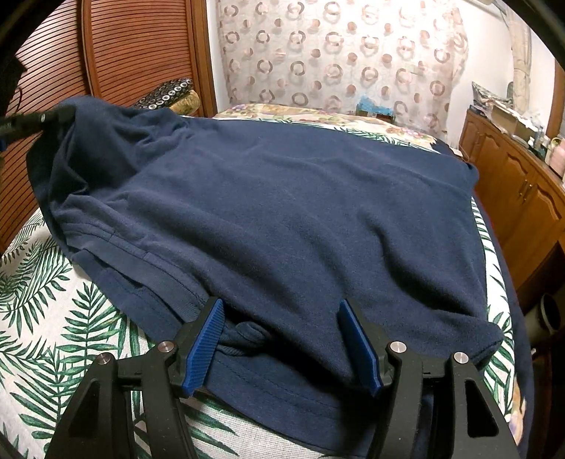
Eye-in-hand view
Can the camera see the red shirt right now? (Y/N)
N.

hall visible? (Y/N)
N.

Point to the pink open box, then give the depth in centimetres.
I don't see a pink open box.

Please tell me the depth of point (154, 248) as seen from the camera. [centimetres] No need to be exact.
Roughly 15 centimeters.

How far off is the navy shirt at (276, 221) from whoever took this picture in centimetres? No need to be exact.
Roughly 17 centimeters.

